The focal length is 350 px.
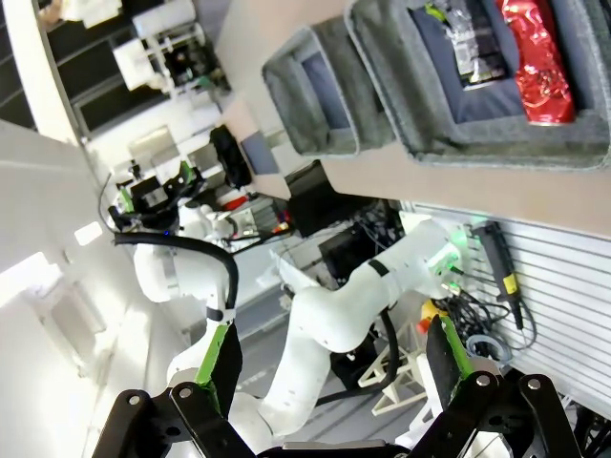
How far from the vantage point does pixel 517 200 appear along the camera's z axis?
1.261 ft

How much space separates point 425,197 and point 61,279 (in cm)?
323.8

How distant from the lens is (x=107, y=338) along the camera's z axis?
2.93 m

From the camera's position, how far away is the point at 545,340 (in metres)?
0.61

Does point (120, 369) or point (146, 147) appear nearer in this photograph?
point (120, 369)

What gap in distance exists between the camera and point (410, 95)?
0.41m

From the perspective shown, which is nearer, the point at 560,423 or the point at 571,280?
the point at 560,423

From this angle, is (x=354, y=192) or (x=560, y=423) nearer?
(x=560, y=423)

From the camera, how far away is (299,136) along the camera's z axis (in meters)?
0.75

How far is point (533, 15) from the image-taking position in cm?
19.9

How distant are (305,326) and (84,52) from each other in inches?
288.55

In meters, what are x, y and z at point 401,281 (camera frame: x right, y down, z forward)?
(0.218, 0.098, 0.760)

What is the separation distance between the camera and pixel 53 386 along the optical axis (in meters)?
1.70

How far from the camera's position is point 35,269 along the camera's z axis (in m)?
2.26

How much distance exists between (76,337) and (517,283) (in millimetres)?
2981

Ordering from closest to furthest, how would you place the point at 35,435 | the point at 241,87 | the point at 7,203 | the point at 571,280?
the point at 571,280 → the point at 35,435 → the point at 7,203 → the point at 241,87

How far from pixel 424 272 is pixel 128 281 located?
477.8 cm

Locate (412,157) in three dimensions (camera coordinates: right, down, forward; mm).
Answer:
(138, -100, 422)

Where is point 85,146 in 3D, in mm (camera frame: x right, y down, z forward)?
(-4115, -1712, 5563)

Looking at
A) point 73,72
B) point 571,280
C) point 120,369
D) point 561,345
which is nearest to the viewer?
point 571,280

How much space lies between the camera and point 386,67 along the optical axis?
396 mm

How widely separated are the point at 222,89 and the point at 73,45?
12.324 feet

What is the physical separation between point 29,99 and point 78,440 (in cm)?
570.8
